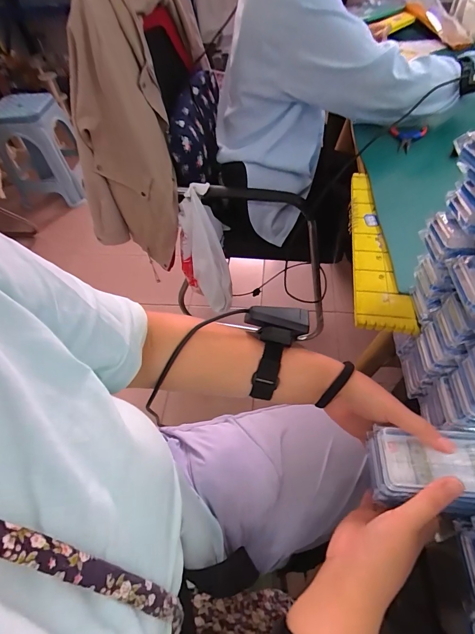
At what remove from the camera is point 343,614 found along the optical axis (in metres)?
0.25

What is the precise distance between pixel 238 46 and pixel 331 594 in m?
1.07

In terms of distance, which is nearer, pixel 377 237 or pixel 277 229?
pixel 377 237

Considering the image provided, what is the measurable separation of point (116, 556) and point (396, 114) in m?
0.90

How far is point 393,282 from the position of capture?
46.1 cm

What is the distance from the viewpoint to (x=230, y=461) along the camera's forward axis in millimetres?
408

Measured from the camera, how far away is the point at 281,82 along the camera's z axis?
0.80 meters

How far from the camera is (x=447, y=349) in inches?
13.76

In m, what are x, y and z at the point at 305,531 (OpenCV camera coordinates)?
(0.089, 0.281, 0.434)

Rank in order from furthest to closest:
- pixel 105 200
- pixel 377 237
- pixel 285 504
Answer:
pixel 105 200 → pixel 377 237 → pixel 285 504

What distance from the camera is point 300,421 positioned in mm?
458

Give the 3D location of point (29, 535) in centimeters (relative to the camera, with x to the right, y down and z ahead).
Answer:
(-10.0, 10.5, 15.9)

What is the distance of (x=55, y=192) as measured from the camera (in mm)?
2193

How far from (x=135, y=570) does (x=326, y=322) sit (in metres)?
1.28

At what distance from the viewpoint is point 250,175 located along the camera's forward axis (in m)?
0.92

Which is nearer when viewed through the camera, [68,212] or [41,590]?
[41,590]

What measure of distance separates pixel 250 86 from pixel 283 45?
0.482 feet

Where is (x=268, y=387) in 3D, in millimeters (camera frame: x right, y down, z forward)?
(34, 76, 357)

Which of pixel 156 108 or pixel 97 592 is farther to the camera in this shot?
pixel 156 108

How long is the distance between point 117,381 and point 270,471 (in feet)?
0.76

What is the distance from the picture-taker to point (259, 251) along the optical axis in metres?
1.06

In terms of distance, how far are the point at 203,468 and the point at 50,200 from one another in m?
2.40

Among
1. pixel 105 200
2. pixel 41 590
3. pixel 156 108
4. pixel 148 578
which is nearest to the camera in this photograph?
pixel 41 590
